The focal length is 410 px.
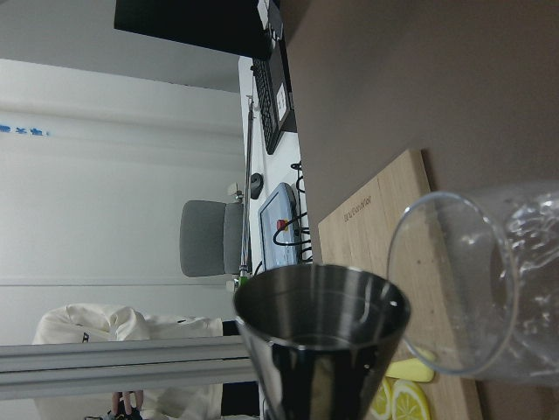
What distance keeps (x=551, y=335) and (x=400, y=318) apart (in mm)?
55

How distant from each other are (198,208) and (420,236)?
7.331 ft

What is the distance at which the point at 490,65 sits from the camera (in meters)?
0.365

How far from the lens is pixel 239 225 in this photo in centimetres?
232.5

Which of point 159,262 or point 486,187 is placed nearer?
point 486,187

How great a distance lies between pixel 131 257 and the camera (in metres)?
2.512

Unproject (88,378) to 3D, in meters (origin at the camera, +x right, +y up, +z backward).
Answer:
(-0.238, -0.206, -0.504)

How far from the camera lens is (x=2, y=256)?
2258 millimetres

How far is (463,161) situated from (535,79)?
0.093 m

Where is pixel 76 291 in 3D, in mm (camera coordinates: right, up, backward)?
(-1171, -457, -2335)

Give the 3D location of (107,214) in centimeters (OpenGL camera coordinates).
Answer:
(-107.9, -1.5, -254.7)

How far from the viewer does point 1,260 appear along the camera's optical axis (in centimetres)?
225.0

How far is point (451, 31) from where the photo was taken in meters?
0.412

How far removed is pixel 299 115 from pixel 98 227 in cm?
208.6

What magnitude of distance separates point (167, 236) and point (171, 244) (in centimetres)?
6.0

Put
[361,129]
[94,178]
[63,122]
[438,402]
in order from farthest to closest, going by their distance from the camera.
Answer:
[94,178] > [63,122] > [361,129] > [438,402]

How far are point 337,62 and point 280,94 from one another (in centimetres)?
37.3

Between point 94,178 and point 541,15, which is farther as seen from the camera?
point 94,178

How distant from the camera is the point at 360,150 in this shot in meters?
0.569

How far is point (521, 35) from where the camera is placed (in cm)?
33.5

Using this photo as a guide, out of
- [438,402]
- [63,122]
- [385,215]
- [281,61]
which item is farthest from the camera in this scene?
[63,122]

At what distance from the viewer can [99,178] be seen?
2595 mm

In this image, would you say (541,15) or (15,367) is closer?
(541,15)
